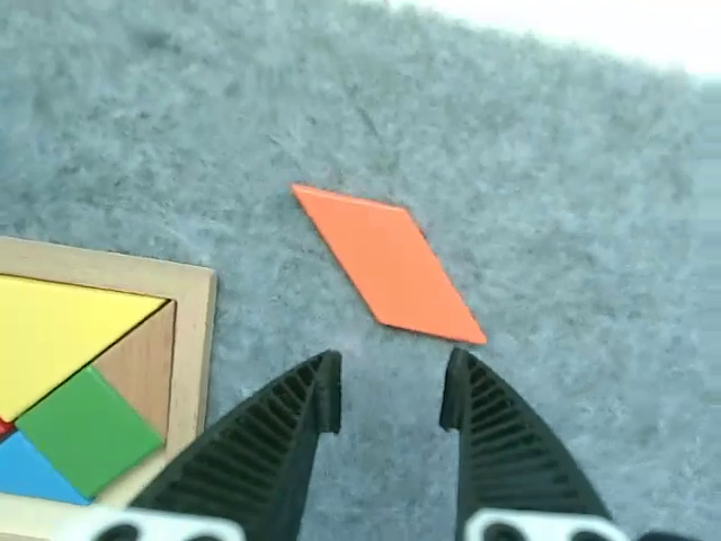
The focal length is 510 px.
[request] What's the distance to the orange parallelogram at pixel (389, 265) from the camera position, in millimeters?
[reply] That's 154 millimeters.
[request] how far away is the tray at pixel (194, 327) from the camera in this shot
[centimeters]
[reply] I'd estimate 16.0 centimeters.
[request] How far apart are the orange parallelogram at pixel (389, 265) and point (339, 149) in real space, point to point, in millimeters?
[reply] They're about 39 millimeters apart.
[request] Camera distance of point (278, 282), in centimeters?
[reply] The camera is 16.5 centimeters from point (278, 282).
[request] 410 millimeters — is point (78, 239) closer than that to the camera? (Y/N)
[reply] Y.
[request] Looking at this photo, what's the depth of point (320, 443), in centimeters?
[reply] Estimated at 17.7 centimeters.
